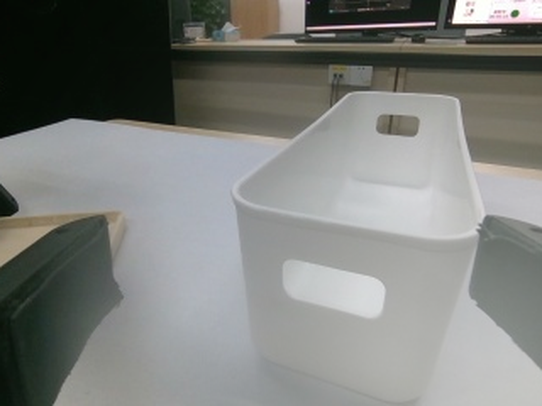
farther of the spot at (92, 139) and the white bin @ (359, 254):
spot at (92, 139)
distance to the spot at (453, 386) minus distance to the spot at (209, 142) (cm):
-34.4
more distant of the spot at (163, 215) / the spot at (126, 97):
spot at (126, 97)
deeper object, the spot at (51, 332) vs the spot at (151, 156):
spot at (151, 156)
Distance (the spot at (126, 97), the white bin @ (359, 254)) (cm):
162.2
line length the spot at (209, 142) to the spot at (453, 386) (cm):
42.6
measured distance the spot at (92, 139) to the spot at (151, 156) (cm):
14.4
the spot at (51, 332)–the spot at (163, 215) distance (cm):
28.6
